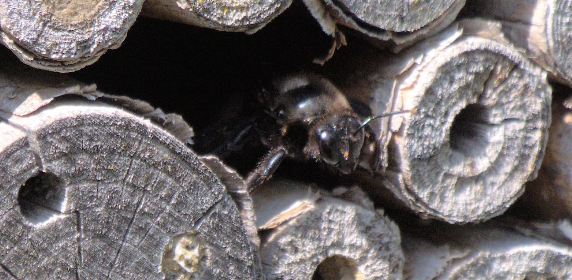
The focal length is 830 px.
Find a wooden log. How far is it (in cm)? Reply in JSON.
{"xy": [456, 121], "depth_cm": 10.2}
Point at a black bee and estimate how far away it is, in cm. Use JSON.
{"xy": [315, 127], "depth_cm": 10.2}
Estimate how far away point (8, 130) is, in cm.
7.0
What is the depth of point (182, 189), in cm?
7.7
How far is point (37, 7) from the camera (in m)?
0.069
